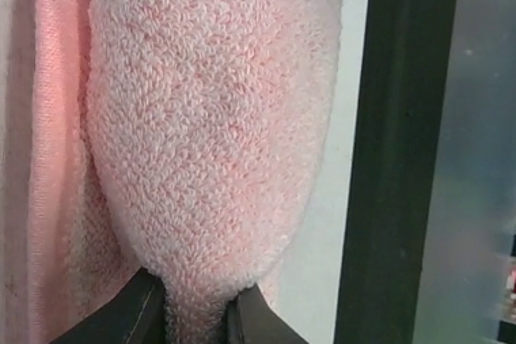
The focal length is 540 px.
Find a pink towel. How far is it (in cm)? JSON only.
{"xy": [204, 112], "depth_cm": 11.5}
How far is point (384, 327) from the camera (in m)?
0.355
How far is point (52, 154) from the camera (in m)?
0.127
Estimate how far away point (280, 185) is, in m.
0.123
